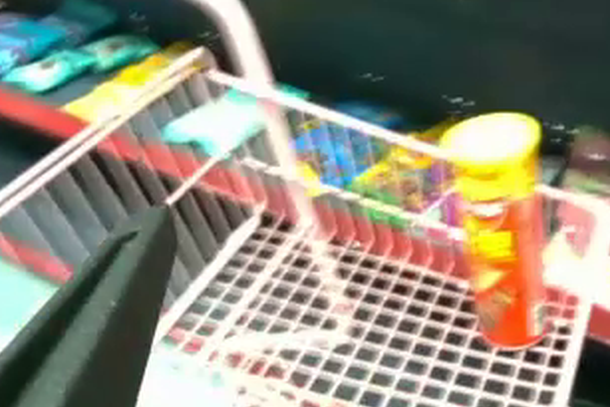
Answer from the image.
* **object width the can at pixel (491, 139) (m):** 0.061
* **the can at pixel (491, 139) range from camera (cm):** 48.5
